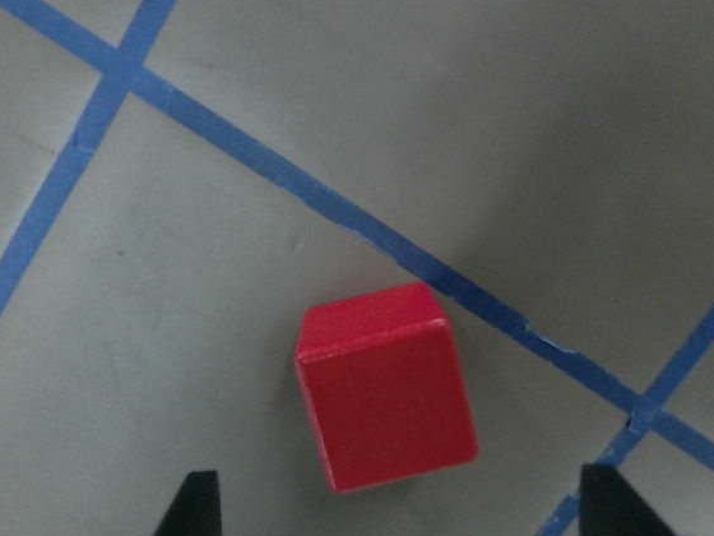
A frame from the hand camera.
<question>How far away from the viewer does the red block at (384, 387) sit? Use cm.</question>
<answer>18.2cm</answer>
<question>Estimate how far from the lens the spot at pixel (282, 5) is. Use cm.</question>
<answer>20.3cm</answer>
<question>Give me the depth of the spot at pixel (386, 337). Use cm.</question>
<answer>18.0cm</answer>
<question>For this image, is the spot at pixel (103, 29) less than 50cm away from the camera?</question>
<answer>yes</answer>
